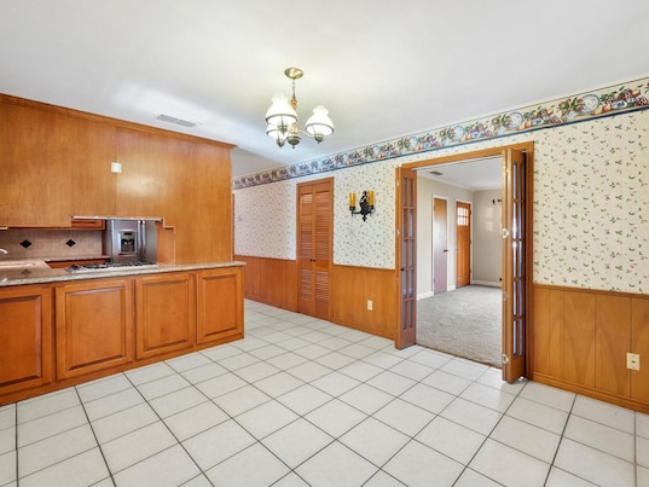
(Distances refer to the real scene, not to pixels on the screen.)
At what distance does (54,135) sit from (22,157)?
0.33 metres

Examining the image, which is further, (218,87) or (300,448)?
(218,87)

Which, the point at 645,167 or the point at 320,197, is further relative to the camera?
the point at 320,197

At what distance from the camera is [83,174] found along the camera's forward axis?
10.9ft

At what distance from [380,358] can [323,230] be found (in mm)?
2133

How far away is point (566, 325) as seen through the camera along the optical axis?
8.75 ft

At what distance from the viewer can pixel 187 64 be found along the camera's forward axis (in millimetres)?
2320

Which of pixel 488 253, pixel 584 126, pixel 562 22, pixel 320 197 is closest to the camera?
pixel 562 22

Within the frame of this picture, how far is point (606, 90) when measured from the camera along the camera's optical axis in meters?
2.42

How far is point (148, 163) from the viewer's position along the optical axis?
3.71m

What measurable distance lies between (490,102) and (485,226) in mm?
5831

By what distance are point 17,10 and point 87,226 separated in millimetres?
3483

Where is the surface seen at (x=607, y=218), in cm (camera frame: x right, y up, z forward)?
(227, 20, 245)

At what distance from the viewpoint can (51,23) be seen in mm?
1924

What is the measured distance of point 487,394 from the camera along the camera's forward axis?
2602 millimetres

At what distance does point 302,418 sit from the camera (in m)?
2.33

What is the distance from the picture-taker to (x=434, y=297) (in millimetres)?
6479

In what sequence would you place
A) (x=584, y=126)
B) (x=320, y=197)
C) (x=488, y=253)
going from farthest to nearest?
(x=488, y=253) > (x=320, y=197) > (x=584, y=126)

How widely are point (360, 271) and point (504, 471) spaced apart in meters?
2.83

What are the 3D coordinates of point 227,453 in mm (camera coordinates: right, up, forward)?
(-575, -1266, 1989)

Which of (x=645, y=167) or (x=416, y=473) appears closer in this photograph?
(x=416, y=473)

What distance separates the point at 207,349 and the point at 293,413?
5.80 feet

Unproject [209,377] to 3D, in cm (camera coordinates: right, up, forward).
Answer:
(-105, -123, 305)
